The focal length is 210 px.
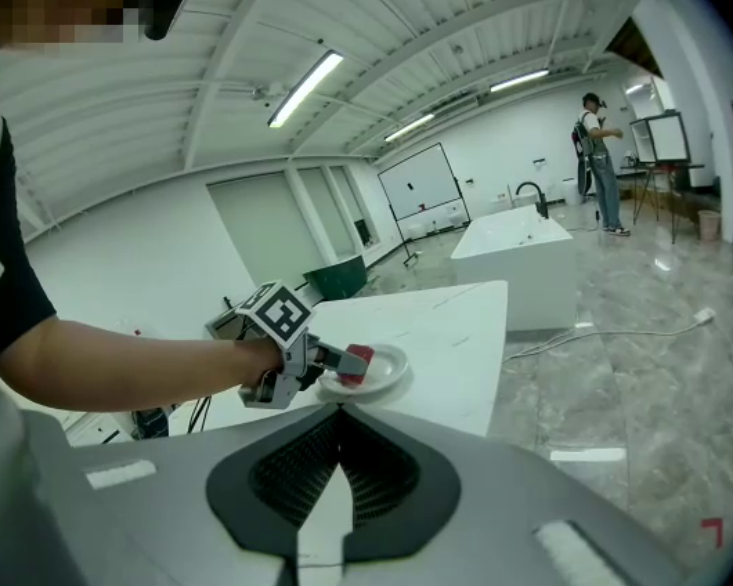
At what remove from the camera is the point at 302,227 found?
370.9 centimetres

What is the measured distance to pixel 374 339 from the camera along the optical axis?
45.9 centimetres

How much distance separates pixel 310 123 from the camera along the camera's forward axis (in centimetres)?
288.1

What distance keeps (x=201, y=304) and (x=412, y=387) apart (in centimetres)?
294.2

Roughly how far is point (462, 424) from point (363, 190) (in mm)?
5424

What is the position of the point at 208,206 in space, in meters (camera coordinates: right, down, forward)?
(-2.234, -1.276, 2.387)

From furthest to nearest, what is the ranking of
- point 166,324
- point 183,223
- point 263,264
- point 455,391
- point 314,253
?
point 314,253 > point 263,264 > point 183,223 > point 166,324 > point 455,391

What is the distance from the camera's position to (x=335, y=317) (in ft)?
2.21

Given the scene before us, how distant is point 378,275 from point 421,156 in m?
2.24

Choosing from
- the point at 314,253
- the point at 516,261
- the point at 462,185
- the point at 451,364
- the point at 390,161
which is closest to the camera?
the point at 451,364

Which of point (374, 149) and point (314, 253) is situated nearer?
point (314, 253)

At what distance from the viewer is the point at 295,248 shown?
3.55 m

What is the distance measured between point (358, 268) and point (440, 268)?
1353 mm

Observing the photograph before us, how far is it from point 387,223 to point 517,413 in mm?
5267

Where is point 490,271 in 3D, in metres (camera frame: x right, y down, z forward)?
(0.804, -0.142, 1.267)

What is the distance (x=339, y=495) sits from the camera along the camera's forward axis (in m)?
0.17

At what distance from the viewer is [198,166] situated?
82.12 inches

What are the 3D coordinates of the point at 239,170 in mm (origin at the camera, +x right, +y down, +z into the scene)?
(-2022, -2044, 2786)

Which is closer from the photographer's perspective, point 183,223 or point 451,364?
point 451,364

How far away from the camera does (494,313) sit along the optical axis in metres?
0.37

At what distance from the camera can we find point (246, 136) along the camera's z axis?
2.39m

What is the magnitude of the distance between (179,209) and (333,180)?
10.396 ft

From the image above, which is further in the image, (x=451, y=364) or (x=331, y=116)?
(x=331, y=116)
